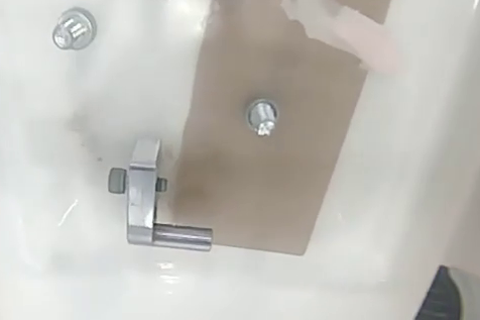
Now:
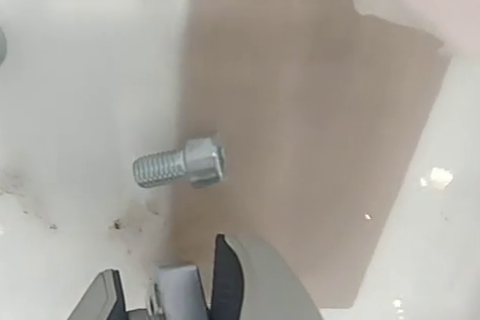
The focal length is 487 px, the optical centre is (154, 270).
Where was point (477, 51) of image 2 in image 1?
[383, 70]
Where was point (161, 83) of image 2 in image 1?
[184, 67]
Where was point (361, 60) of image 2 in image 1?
[310, 67]
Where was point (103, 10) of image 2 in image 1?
[155, 17]
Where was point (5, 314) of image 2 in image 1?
[52, 227]
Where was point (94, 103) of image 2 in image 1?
[141, 75]
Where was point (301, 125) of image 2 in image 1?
[270, 107]
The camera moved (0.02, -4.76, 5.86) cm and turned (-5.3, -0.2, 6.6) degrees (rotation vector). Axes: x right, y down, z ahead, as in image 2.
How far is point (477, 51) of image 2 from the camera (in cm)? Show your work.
Same point in image 1: (383, 70)
Lens distortion: small
Corrected for the turn = (383, 70) rotated by (5.3, 0.2, -6.6) degrees = (367, -12)
Disparity in x = 367 - 477 = -110 px
Pixels from centre = 367 - 154 = 213 px
Depth = (focal length × move right - pixels from centre × move ahead) / disparity = (487 × 0.02 - 213 × 5.86) / (-110) = (9.74 - 1248.18) / (-110) = -1238.44 / (-110) = 11.3 cm
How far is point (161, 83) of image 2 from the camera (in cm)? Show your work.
Same point in image 1: (184, 67)
Lens distortion: small
Corrected for the turn = (184, 67) rotated by (5.3, 0.2, -6.6) degrees = (160, 10)
Disparity in y = 10 - 83 = -73 px
Pixels from centre = 10 - 270 = -260 px
Depth = (focal length × move down - pixels from centre × move ahead) / disparity = (487 × (-4.76) - (-260) × 5.86) / (-73) = (-2318.12 - (-1523.6)) / (-73) = -794.52 / (-73) = 10.9 cm
